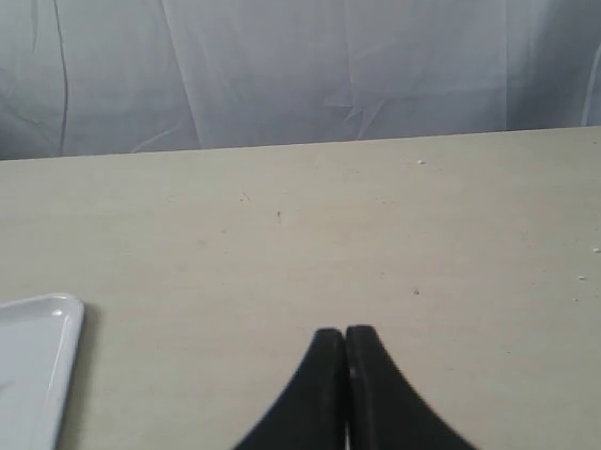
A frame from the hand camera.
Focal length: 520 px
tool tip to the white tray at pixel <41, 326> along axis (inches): 10.3
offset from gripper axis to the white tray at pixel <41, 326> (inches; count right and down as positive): -9.1, 5.7
